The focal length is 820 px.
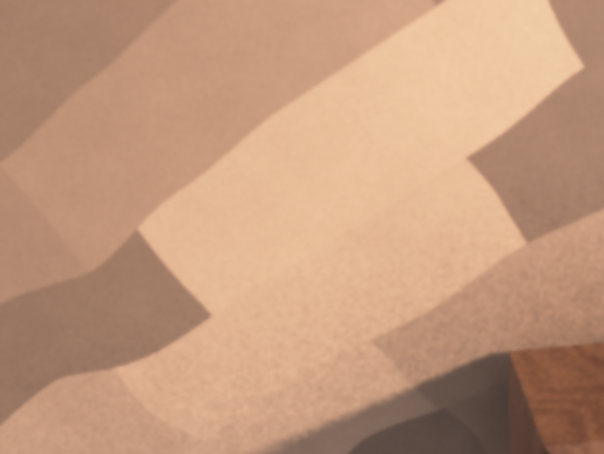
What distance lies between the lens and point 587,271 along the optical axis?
11.9 cm

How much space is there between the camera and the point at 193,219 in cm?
11.7

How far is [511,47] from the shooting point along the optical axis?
10.6 centimetres

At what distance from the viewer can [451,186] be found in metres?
0.114

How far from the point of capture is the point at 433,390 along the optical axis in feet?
0.418

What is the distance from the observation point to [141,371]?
5.01 inches

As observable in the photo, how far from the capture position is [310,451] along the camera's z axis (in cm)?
13.3

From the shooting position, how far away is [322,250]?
11.8 cm

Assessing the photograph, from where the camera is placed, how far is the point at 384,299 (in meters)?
0.121

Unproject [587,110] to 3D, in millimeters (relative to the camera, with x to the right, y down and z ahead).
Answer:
(38, -15, 109)
